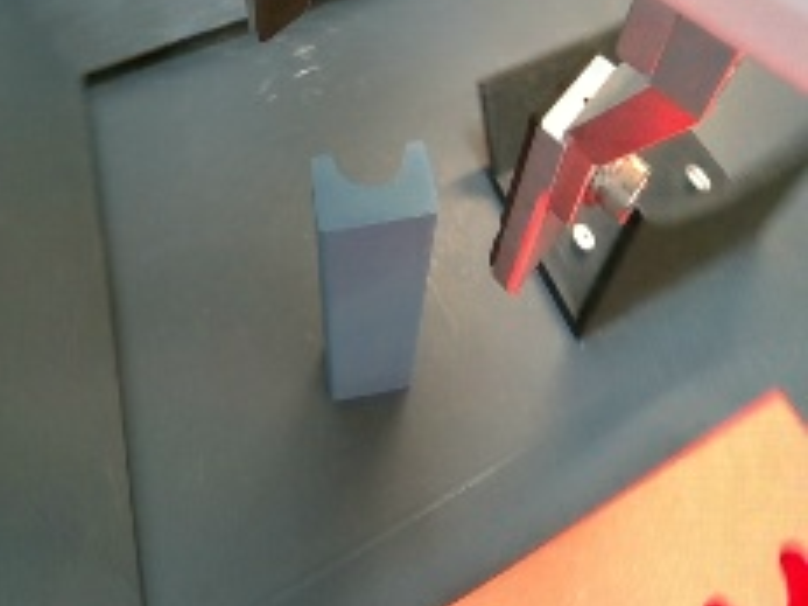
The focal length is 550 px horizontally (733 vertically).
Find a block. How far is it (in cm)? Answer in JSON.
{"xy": [376, 243], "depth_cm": 17.8}
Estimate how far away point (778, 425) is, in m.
0.19
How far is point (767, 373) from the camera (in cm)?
25.5
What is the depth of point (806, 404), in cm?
24.8
